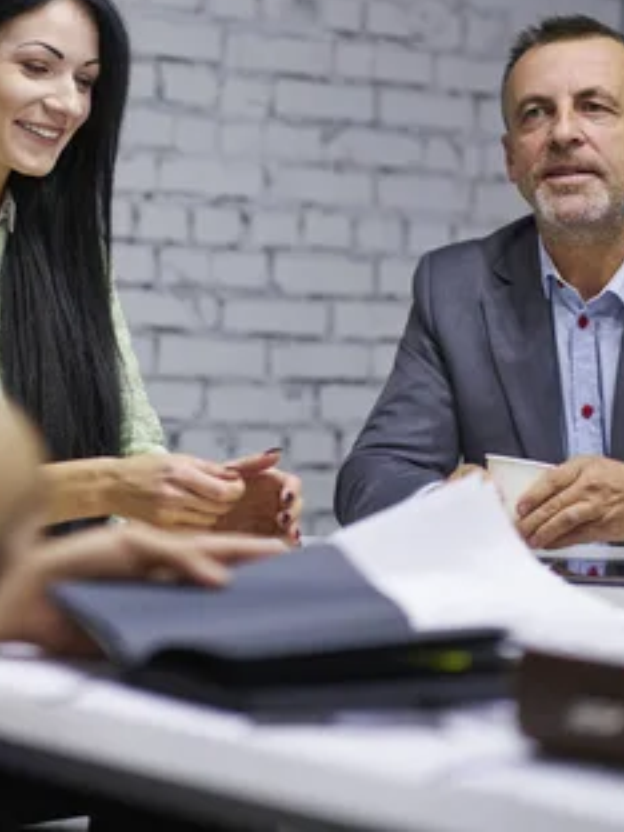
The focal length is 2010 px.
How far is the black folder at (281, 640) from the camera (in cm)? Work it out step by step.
Endpoints: (107, 660), (502, 631)
True size: about 23.7 cm
Apparent size = sqrt((502 - 107)^2 + (660 - 631)^2) = 396 px
Distance = focal length * true size / apparent size = 2010 * 23.7 / 396 = 120.3 cm
